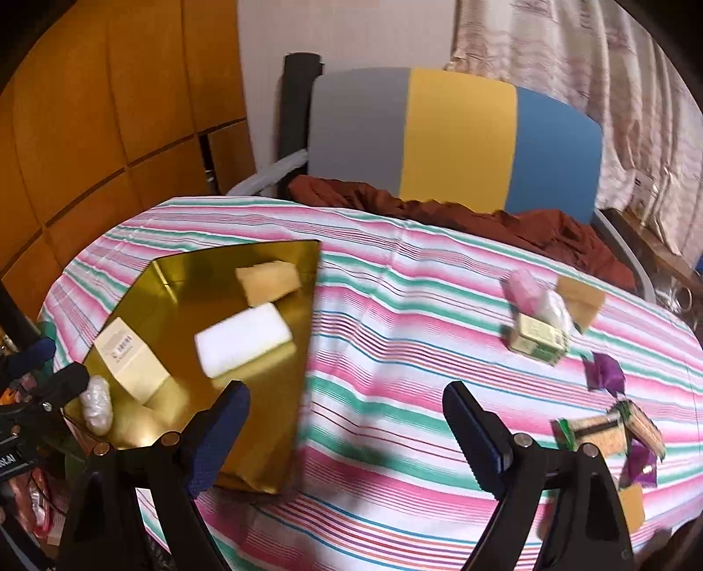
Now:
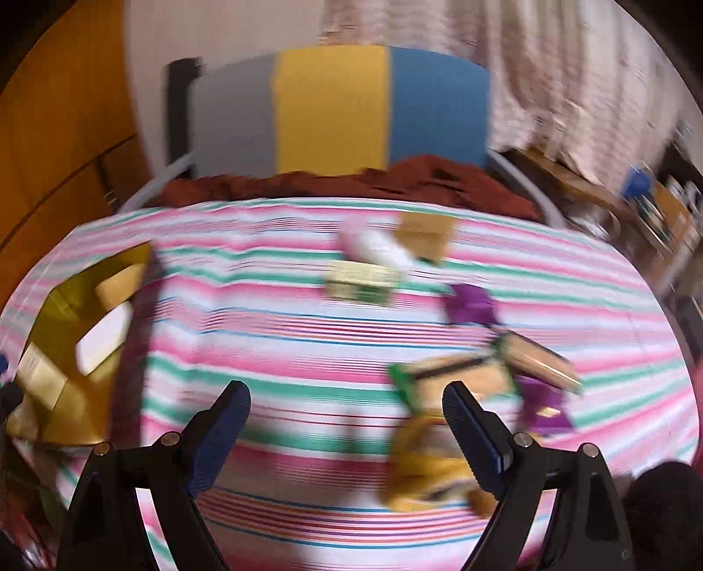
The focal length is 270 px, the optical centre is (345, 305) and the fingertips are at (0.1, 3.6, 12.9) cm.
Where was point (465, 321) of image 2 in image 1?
[601, 387]
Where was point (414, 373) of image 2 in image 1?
[577, 430]
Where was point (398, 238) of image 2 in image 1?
[563, 302]
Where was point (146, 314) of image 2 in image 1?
[310, 323]
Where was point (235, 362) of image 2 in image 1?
[428, 402]
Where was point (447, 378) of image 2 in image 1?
[594, 436]
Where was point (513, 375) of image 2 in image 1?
[629, 438]
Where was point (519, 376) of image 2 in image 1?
[632, 439]
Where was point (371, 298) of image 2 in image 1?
[542, 355]
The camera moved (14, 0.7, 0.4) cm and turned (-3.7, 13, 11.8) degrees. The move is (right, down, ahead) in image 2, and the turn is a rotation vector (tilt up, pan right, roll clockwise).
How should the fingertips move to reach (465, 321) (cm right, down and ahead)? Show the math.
Match in image 1: (601, 387)
Lens distortion: too large to triangulate
Depth by eye ≈ 25.9 cm
Right of the camera ≈ 12.4 cm
Down from the camera ≈ 1.6 cm
From the fingertips = (right, down, depth) - fingertips = (12.4, 1.6, 25.9) - (0.1, 3.6, 12.9) = (12.3, -2.0, 13.0) cm
Is that point where the fingertips would close? no
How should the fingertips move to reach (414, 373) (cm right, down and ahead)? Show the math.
Match in image 1: (577, 430)
Lens distortion: too large to triangulate
Depth by eye ≈ 21.7 cm
Right of the camera ≈ 5.8 cm
Down from the camera ≈ 5.7 cm
From the fingertips = (right, down, depth) - fingertips = (5.8, 5.7, 21.7) - (0.1, 3.6, 12.9) = (5.7, 2.1, 8.8) cm
Is that point where the fingertips would close? no
